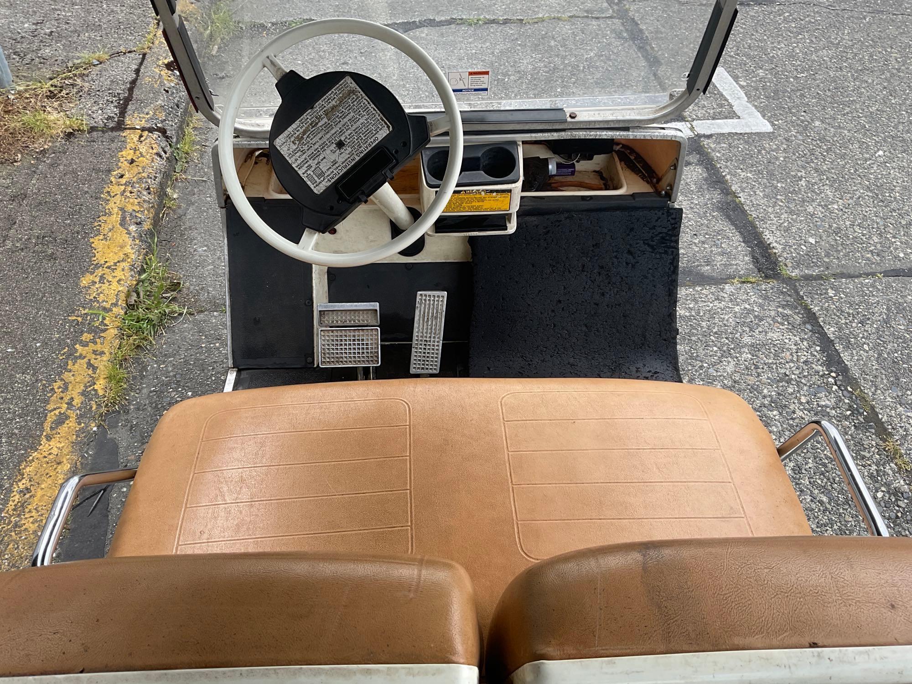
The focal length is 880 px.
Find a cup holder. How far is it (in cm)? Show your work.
Location: (474, 165)
Endpoints: (424, 167), (518, 163)
Apparent size = √((518 − 424)² + (167 − 163)²) = 94 px
True size ≈ 18.3 cm
Distance = focal length × true size / apparent size = 880 × 18.3 / 94 = 171.3 cm
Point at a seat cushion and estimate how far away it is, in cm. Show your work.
Location: (455, 471)
Endpoints: (137, 477), (778, 466)
Apparent size = √((778 − 137)² + (477 − 466)²) = 641 px
True size ≈ 102.8 cm
Distance = focal length × true size / apparent size = 880 × 102.8 / 641 = 141.1 cm
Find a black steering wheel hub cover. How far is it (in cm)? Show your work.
Location: (338, 142)
Endpoints: (292, 197), (386, 87)
Apparent size = √((386 − 292)² + (197 − 87)²) = 145 px
True size ≈ 22.0 cm
Distance = focal length × true size / apparent size = 880 × 22.0 / 145 = 133.5 cm
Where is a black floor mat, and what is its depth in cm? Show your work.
Location: (578, 297)
Endpoints: (472, 319), (676, 275)
Apparent size = √((676 − 472)² + (319 − 275)²) = 209 px
True size ≈ 46.3 cm
Distance = focal length × true size / apparent size = 880 × 46.3 / 209 = 194.9 cm
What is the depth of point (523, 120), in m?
1.675
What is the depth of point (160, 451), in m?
1.435
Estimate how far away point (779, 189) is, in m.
2.597
